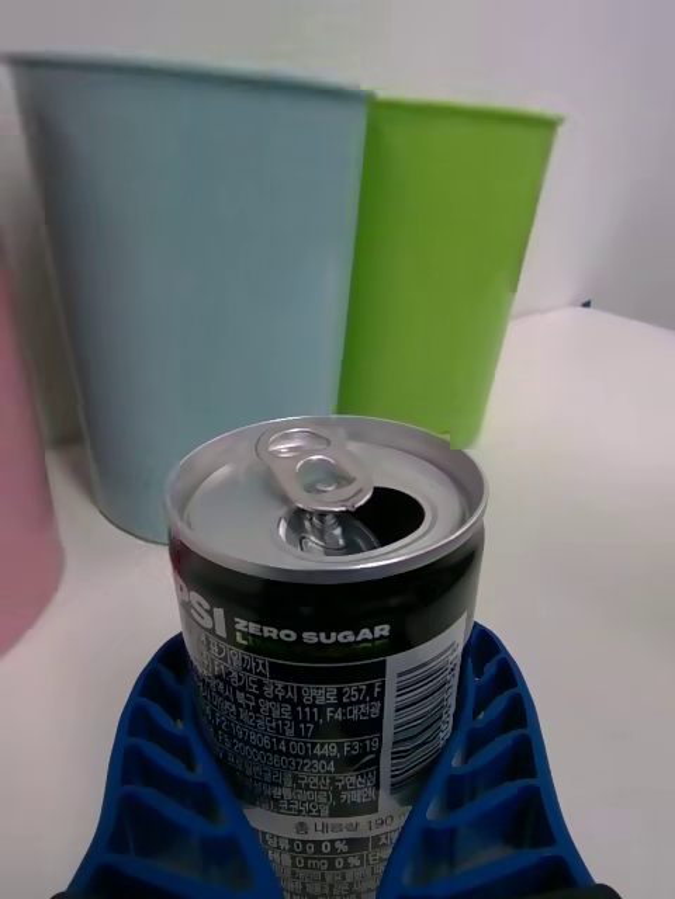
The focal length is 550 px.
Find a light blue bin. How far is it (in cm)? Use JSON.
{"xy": [196, 257], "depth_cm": 22.6}
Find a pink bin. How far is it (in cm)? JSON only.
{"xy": [31, 556], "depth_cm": 24.5}
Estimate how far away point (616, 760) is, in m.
0.212
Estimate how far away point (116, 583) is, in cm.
28.3
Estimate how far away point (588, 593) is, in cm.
29.5
